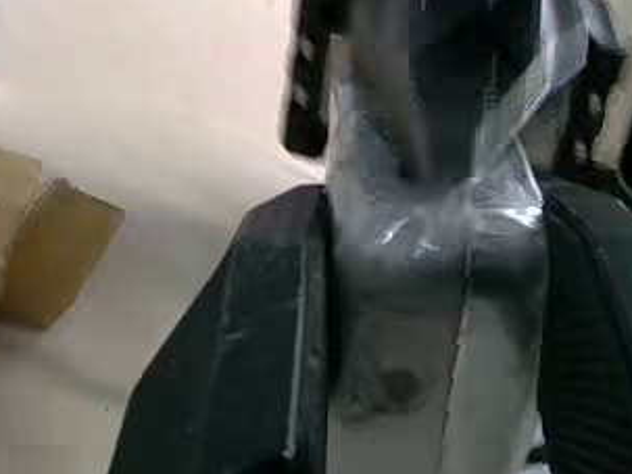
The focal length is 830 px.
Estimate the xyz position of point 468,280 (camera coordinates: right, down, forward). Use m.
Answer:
(0.015, 0.004, 0.081)

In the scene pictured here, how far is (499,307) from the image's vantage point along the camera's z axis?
0.273 ft

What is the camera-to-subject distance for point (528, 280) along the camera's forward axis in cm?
8.2

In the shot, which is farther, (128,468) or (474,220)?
(474,220)

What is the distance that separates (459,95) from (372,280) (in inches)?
0.87

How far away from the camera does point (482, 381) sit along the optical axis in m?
0.088

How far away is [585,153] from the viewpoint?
6.10 inches

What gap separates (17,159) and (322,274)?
18.9 centimetres

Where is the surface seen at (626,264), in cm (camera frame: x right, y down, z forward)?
(2.8, 0.2, 7.5)

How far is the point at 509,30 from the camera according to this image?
0.084m

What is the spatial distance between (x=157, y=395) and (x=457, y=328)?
1.27 inches

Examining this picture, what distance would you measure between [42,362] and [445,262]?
0.638ft

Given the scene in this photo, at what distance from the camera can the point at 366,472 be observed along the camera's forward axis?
0.311ft

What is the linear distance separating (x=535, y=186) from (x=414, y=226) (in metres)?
0.015

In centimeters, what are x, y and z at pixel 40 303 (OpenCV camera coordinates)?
(-8.3, 2.0, 25.5)

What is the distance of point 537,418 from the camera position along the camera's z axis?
0.093m

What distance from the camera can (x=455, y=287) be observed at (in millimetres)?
82

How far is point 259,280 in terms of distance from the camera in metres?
0.077
